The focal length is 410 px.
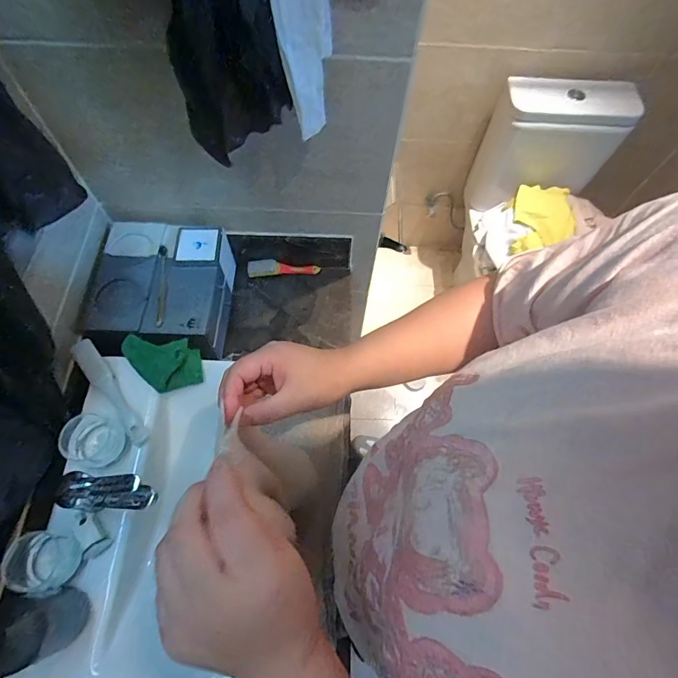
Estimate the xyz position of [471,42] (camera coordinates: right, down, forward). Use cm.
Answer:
(36.0, -80.5, 109.9)

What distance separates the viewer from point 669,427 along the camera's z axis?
19.2 cm

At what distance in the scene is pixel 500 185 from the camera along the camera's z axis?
1.446 meters

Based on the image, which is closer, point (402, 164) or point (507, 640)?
point (507, 640)

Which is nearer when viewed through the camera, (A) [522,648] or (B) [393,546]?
(A) [522,648]

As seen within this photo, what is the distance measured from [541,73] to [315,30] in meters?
0.996

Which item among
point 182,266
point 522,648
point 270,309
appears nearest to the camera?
point 522,648

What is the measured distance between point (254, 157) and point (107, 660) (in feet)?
2.550

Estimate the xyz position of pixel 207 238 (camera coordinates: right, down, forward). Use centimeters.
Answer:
(-26.5, -20.2, 81.4)

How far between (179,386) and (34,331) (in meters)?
0.222

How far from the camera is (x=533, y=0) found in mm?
996

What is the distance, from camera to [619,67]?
113.8 cm

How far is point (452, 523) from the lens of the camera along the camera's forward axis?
241mm

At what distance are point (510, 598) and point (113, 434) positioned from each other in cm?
61.7

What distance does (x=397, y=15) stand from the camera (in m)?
0.510

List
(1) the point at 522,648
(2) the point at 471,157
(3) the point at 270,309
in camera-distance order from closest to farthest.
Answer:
(1) the point at 522,648 → (3) the point at 270,309 → (2) the point at 471,157

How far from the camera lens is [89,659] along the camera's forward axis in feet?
1.728

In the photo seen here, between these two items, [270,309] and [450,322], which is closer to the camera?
[450,322]

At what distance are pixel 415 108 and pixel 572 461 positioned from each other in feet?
4.302

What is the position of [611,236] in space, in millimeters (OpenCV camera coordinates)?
(196, -74, 291)

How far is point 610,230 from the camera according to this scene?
29.0cm

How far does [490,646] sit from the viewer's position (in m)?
0.199

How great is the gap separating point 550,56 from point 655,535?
4.460ft
